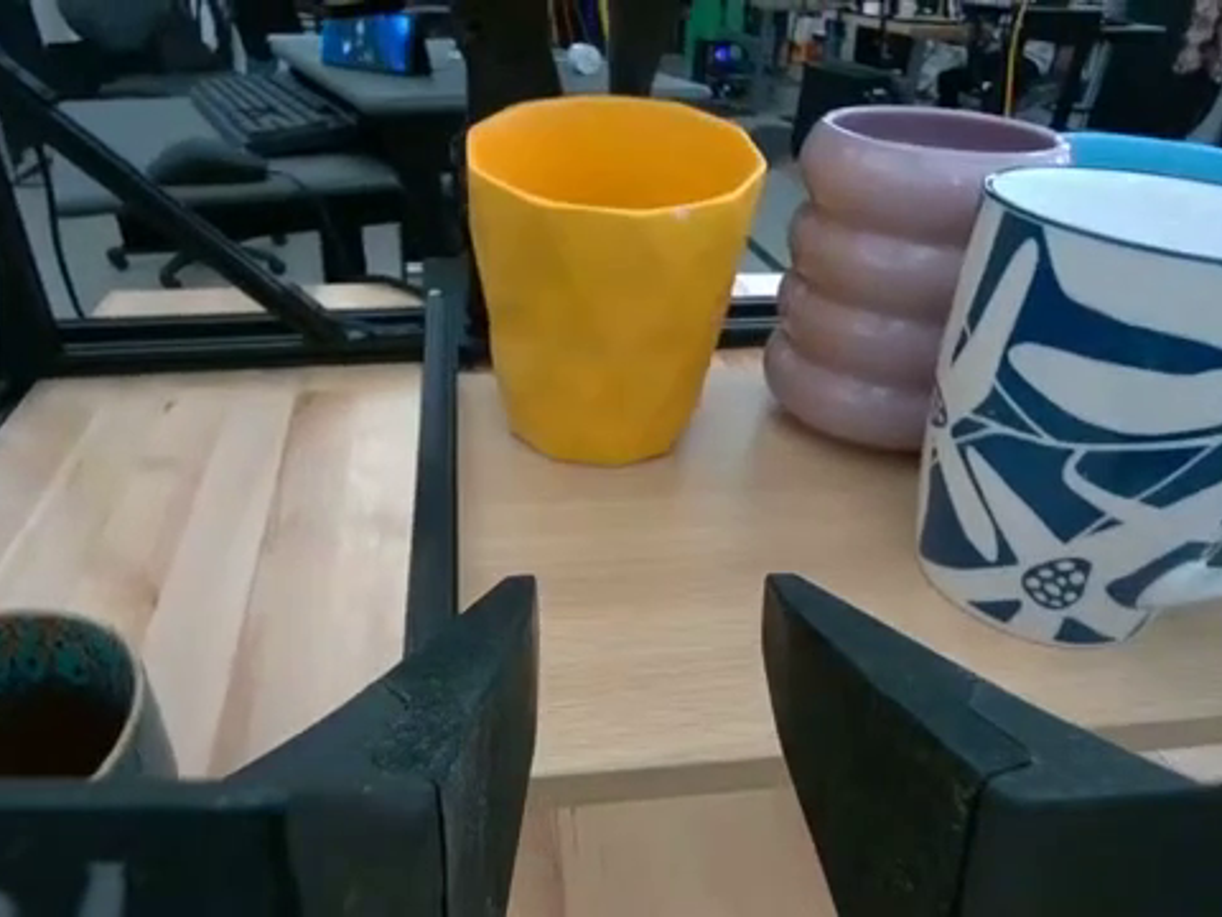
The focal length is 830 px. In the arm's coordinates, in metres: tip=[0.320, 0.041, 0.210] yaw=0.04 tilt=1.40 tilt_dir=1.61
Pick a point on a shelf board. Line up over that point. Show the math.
Shelf board: at (627, 574)
Going straight down, the gripper lands: below the image
Offset right in the image: about 0.004 m
Offset up in the image: about 0.107 m
Image right, in the arm's axes = (cos(yaw), sin(yaw)) = (cos(0.04), sin(0.04)) = (0.999, 0.040)
Image up, in the arm's axes = (-sin(yaw), cos(yaw)) = (-0.040, 0.999)
Move = offset right * image right + offset up * image up = 0.004 * (0.999, 0.040) + 0.107 * (-0.040, 0.999) = (0.000, 0.107) m
New position = tip + move = (0.320, 0.041) + (0.000, 0.107) = (0.320, 0.148) m
Distance to move = sqrt(0.000^2 + 0.107^2) = 0.107 m
Lined up to begin with (within 0.02 m)? 0.107 >= 0.02, so no
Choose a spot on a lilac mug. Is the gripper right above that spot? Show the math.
Lilac mug: at (892, 268)
Going straight down, the gripper lands: below the image
Offset right in the image: about 0.087 m
Offset up in the image: about 0.170 m
Image right, in the arm's axes = (cos(yaw), sin(yaw)) = (cos(0.04), sin(0.04)) = (0.999, 0.040)
Image up, in the arm's axes = (-sin(yaw), cos(yaw)) = (-0.040, 0.999)
Move = offset right * image right + offset up * image up = 0.087 * (0.999, 0.040) + 0.170 * (-0.040, 0.999) = (0.080, 0.173) m
New position = tip + move = (0.320, 0.041) + (0.080, 0.173) = (0.400, 0.214) m
Distance to move = sqrt(0.080^2 + 0.173^2) = 0.191 m
Lined up (within 0.02 m)? 0.191 >= 0.02, so no
